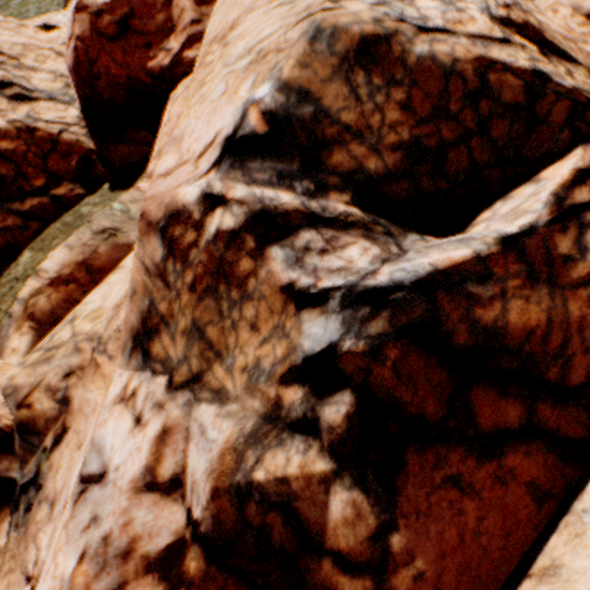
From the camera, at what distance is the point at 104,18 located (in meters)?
25.5

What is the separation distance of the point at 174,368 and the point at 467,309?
15.1 feet

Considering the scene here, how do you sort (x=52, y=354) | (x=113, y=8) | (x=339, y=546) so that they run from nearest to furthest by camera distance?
1. (x=339, y=546)
2. (x=52, y=354)
3. (x=113, y=8)

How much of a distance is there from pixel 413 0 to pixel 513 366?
6.44 m

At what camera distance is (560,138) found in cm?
902

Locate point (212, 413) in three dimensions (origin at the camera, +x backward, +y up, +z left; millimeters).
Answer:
(-8244, -1747, 1158)

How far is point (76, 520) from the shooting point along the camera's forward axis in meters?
8.34

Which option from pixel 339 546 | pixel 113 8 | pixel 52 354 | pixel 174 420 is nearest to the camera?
pixel 339 546

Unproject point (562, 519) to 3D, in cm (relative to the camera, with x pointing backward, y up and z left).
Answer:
(-721, -307, -366)

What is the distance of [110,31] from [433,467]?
24.0m

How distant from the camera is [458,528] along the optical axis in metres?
7.17

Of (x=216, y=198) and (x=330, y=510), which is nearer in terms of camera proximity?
(x=330, y=510)

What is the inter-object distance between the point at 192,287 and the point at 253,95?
10.7 feet

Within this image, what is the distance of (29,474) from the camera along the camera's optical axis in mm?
15607

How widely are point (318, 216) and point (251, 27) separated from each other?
5.59 meters

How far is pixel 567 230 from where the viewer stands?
8050 mm

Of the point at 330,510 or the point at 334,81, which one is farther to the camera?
the point at 334,81

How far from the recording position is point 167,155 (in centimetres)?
1139

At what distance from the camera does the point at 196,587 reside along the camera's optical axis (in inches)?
291

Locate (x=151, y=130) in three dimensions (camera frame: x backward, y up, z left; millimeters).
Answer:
(-26417, 6796, 5958)

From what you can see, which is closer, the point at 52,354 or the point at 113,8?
the point at 52,354

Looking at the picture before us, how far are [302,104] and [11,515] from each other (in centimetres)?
1371

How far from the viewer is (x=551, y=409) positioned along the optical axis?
7.63m
